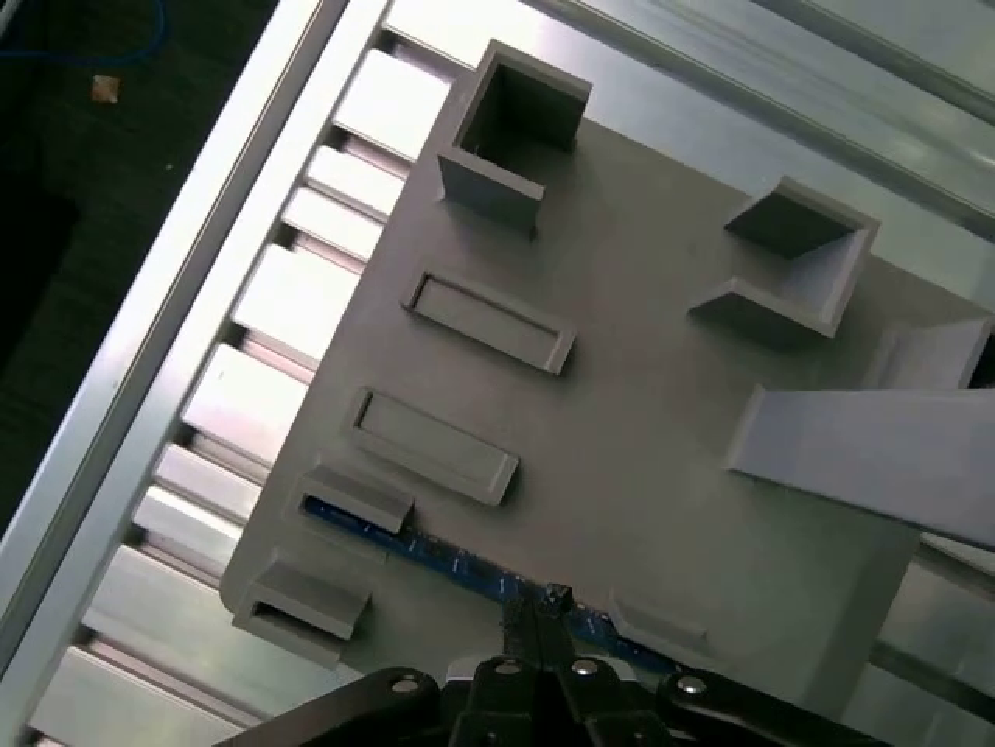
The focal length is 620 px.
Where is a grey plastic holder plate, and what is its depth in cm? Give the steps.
Position in the image: (619, 505)
Endpoints: (336, 332), (895, 586)
Apparent span = √((895 - 336)² + (586 - 332)²) = 614 px
Actual span ≈ 21.6 cm
Depth = focal length · actual span / apparent span = 620 · 21.6 / 614 = 21.8 cm
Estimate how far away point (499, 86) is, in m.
0.189
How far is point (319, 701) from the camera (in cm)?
10.0
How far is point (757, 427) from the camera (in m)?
0.205
